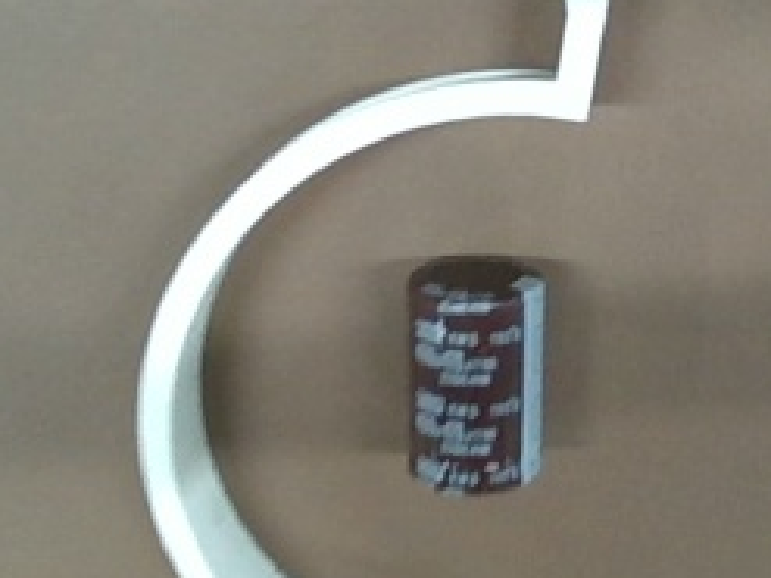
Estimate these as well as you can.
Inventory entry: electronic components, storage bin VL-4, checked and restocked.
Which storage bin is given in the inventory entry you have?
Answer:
Bin VL-4
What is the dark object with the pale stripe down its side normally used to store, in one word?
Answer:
Charge
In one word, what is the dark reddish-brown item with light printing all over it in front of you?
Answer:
Capacitor
In the real world, how wide is the dark brown electrolytic capacitor located at column 472, row 379? (Unit: inches)
Answer:
1.1 in.
Please tell me the depth of the dark brown electrolytic capacitor located at column 472, row 379 as seen from the camera. (Unit: inches)
Answer:
10.1 in.
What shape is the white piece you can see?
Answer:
It is a curved arc, like part of a ring, with a sharp corner at its upper end.
What is the length of the dark brown electrolytic capacitor located at column 472, row 379 at its widest or tallest, whichever is longer? (Unit: inches)
Answer:
2.0 in.
